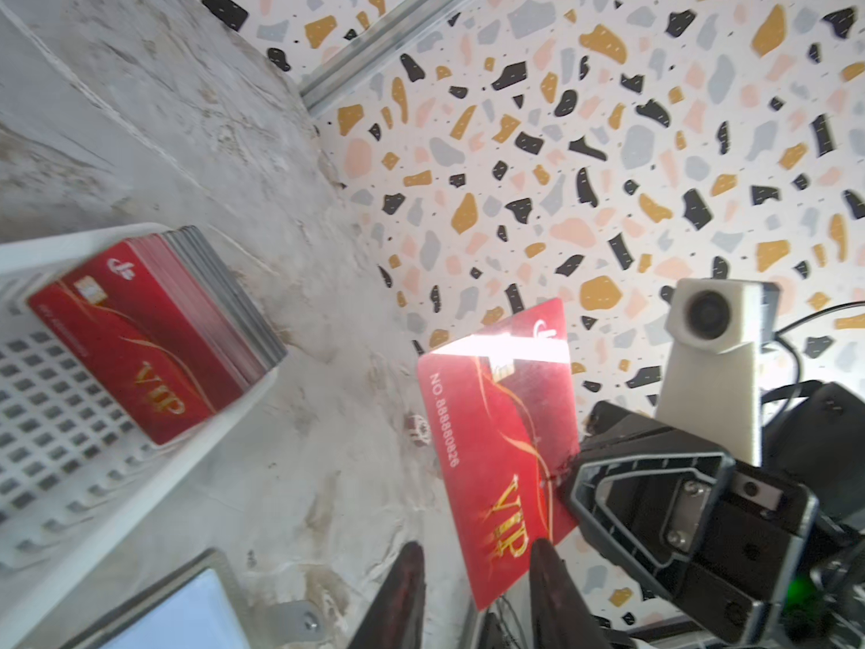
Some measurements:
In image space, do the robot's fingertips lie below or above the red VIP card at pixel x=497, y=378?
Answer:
below
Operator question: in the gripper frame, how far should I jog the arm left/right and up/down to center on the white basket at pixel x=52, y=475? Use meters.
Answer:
left: 0.181 meters, down: 0.034 meters
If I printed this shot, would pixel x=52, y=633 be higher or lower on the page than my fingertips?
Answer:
lower
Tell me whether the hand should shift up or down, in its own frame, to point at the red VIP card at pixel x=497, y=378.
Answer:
up
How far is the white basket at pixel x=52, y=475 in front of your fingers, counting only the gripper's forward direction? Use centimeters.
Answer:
6.1 centimeters
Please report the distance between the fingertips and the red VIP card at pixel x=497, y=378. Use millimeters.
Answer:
46 millimeters
